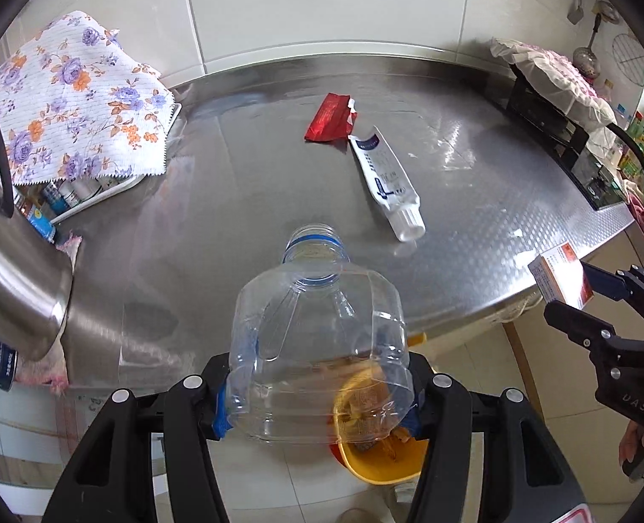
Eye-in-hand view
In this image, the depth of the bin at (x=379, y=457) is roughly 17.7 inches.
In camera coordinates, the spot at (x=254, y=400) has a depth of 2.7 inches.
Measured point to point, the spot at (x=456, y=322) and the bin at (x=379, y=457) are 18.9 inches apart.
Looking through the camera, the spot at (x=233, y=450) is about 27.8 inches away.
From the lens, the spot at (x=212, y=369) is about 3.3 inches away.
From the lens, the spot at (x=183, y=162) is about 11.4 inches away.
